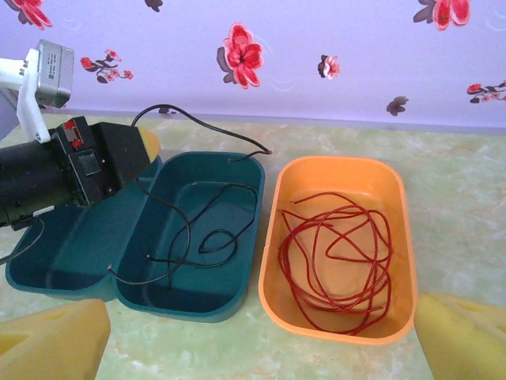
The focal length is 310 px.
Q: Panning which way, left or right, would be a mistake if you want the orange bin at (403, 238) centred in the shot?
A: left
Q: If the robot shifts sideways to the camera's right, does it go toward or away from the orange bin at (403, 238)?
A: toward
